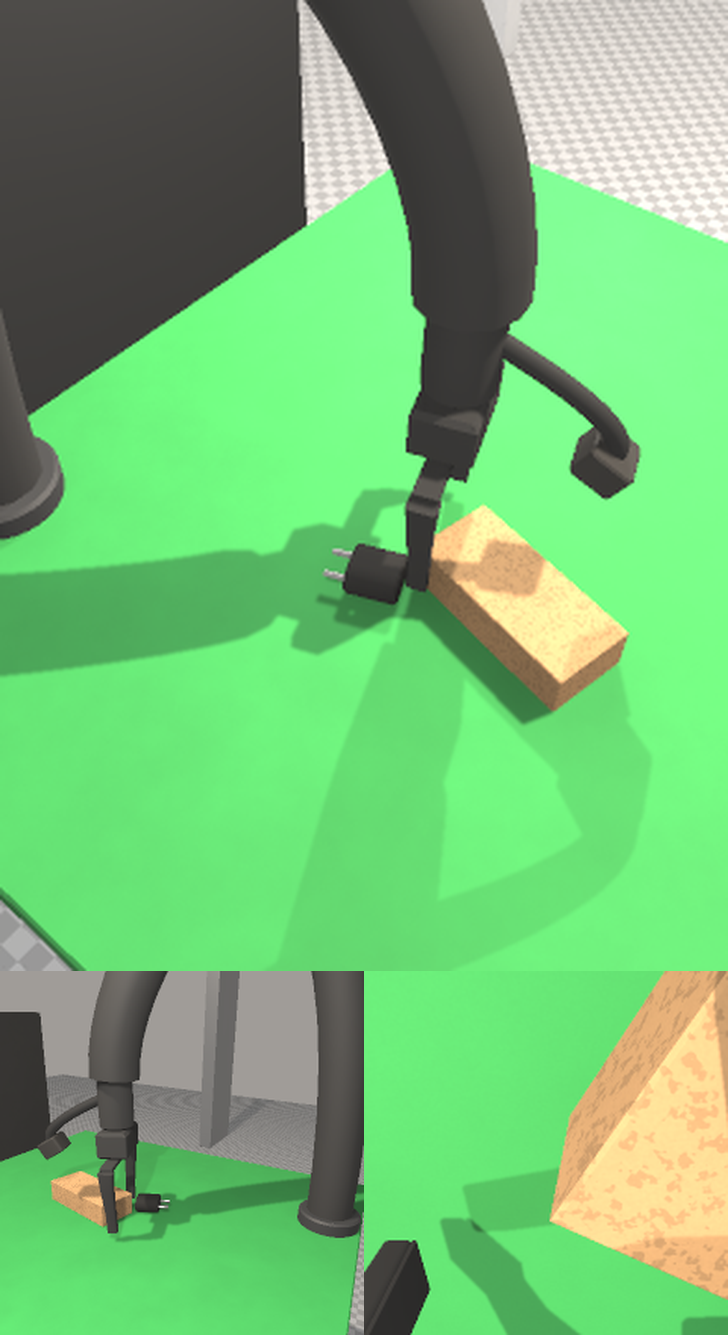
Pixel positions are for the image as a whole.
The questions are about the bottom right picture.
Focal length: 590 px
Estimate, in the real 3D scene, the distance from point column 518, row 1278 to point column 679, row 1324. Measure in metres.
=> Roughly 0.044 m.
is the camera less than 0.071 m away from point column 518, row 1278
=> No.
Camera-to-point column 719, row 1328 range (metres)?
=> Roughly 0.154 m.
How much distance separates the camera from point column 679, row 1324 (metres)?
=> Roughly 0.155 m.
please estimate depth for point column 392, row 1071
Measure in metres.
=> Roughly 0.122 m.
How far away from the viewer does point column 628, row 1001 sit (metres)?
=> Roughly 0.106 m.
